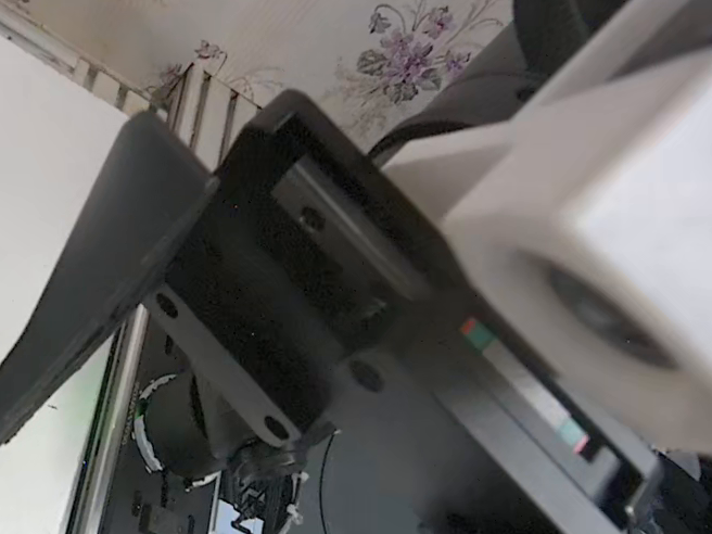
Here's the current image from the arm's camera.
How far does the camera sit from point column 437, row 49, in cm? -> 65.6 cm.
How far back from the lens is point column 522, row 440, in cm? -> 15.4 cm.
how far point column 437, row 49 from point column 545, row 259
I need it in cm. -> 59.0 cm.
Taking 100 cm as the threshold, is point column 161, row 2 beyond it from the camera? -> No.
